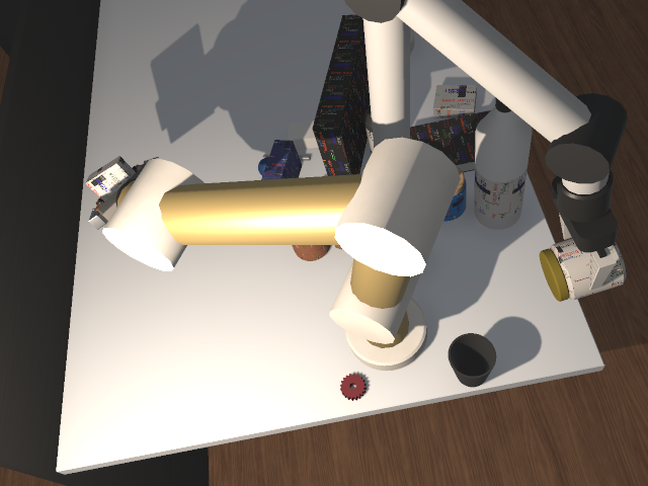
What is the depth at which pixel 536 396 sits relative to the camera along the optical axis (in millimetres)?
1744

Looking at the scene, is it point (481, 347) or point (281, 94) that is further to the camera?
point (281, 94)

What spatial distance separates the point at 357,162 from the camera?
1.264m

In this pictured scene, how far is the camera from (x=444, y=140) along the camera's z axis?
125.3cm

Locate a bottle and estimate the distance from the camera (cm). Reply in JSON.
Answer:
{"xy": [500, 167], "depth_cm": 99.4}

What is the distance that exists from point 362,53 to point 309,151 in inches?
9.58

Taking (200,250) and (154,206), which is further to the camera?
(200,250)

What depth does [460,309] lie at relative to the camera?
1093 millimetres

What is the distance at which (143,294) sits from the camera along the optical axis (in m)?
1.247

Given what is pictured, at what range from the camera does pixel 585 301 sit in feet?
6.083

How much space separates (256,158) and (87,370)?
0.571 metres

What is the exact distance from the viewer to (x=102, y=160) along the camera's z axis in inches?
57.77

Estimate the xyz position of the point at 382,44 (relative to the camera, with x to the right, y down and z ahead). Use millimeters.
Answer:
(64, -218, 664)

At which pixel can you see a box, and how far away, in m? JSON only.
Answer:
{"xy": [344, 102], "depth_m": 1.131}

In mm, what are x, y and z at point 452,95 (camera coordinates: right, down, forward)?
(276, -318, 1310)

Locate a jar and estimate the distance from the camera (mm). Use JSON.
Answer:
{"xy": [575, 270], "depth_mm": 862}

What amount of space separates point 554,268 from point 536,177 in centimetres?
132.7

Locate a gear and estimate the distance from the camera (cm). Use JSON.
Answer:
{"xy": [356, 390], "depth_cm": 104.3}

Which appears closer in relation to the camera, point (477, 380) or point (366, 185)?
point (366, 185)

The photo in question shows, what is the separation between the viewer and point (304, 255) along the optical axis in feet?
3.881

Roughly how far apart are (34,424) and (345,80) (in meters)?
0.843
